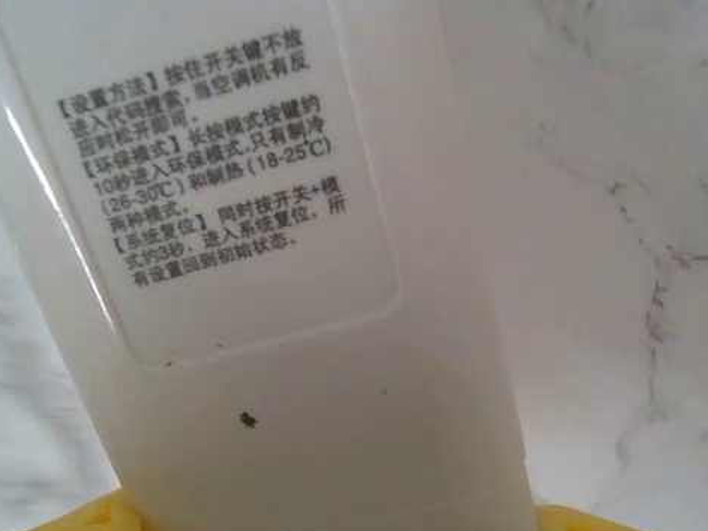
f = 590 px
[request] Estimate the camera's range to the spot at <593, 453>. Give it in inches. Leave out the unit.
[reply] 5.1
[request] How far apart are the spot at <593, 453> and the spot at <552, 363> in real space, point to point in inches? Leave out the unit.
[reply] 0.9
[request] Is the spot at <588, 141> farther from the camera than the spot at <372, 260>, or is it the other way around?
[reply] spot at <588, 141>
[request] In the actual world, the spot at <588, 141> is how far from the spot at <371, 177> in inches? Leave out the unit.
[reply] 3.1
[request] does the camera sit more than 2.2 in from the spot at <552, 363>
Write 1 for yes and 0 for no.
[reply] 1
